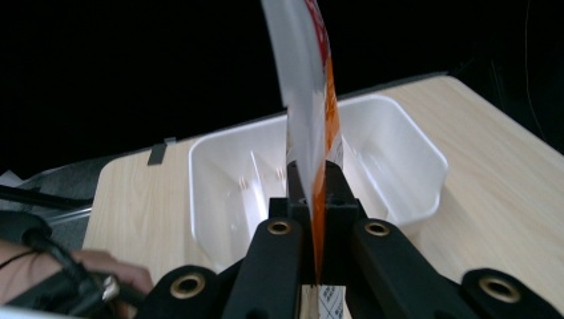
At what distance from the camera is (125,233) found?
35.6cm

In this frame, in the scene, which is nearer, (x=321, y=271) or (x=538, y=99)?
(x=321, y=271)

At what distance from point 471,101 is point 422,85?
79mm

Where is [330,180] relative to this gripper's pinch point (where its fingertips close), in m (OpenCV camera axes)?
(0.007, 0.000, -0.022)

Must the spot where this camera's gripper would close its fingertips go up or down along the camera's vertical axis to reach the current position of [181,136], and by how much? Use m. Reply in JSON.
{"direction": "up", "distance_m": 0.100}

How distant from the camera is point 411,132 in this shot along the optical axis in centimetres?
29.8

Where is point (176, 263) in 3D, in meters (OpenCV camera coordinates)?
(-0.117, 0.117, 0.321)

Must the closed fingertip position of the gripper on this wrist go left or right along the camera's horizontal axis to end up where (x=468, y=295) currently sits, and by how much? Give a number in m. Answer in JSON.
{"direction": "right", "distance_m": 0.026}

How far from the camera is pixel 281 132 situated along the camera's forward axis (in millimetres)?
334

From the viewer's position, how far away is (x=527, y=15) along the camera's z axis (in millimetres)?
980

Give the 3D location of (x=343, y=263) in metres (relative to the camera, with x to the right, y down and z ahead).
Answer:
(0.017, 0.028, 0.078)

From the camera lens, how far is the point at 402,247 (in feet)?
0.204

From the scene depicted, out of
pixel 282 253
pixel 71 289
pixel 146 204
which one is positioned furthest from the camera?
pixel 146 204

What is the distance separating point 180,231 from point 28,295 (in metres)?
0.209

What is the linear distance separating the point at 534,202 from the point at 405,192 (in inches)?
5.42

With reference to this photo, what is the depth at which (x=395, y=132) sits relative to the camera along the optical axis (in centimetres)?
32.8

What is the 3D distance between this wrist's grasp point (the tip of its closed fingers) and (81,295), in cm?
15.9

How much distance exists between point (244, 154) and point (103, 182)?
0.762ft

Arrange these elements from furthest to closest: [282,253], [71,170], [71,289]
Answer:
[71,170] → [71,289] → [282,253]

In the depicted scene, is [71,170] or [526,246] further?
[71,170]

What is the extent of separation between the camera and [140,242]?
345mm

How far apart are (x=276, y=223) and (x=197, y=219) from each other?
195mm

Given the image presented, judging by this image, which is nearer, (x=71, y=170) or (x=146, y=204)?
(x=146, y=204)

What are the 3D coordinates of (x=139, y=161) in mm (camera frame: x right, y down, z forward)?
(-218, 3, 441)

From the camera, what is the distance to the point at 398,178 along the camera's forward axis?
0.345 m

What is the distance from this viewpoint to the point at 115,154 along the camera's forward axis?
1.196 meters

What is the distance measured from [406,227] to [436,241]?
0.176 ft
